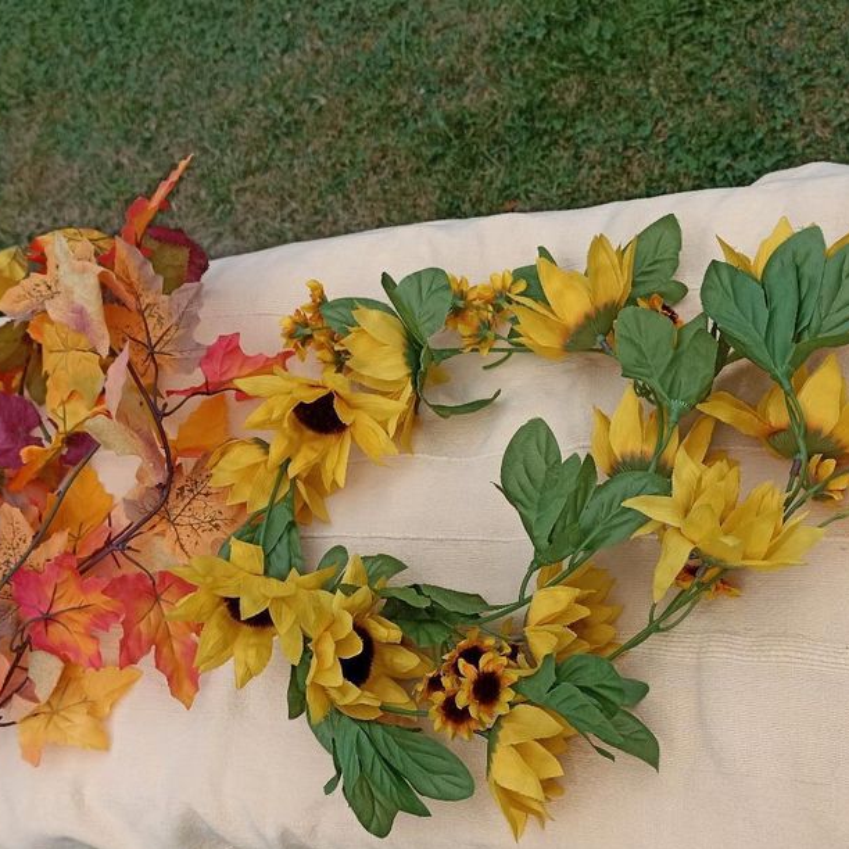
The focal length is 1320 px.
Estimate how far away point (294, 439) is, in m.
0.810
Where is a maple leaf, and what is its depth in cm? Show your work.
Pixel: (158, 318)
Edge pixels: (121, 239), (178, 375)
Size in pixels = sqrt((178 - 121)**2 + (375 - 239)**2) = 147 px
Actual size ~ 9.9 cm
Distance from the camera = focal length * actual size / size in pixels = 1320 * 9.9 / 147 = 88.9 cm
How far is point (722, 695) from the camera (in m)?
0.704
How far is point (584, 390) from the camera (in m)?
0.802
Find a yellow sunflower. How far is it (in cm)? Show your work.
Pixel: (720, 522)
Edge pixels: (623, 504), (821, 534)
Size in pixels = sqrt((821 - 623)**2 + (534 - 504)**2) = 200 px
Actual size ~ 10.0 cm
Distance from the camera = focal length * actual size / size in pixels = 1320 * 10.0 / 200 = 66.0 cm
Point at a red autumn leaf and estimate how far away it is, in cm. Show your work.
Pixel: (158, 630)
Edge pixels: (133, 573), (190, 706)
Size in pixels = sqrt((190 - 133)**2 + (706 - 573)**2) = 145 px
Actual size ~ 9.4 cm
Distance from the camera = focal length * actual size / size in pixels = 1320 * 9.4 / 145 = 85.6 cm
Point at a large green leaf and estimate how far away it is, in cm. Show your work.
Pixel: (792, 292)
Edge pixels: (777, 368), (809, 226)
Size in pixels = sqrt((809 - 777)**2 + (368 - 226)**2) = 146 px
Actual size ~ 7.6 cm
Distance from the camera = focal length * actual size / size in pixels = 1320 * 7.6 / 146 = 68.7 cm
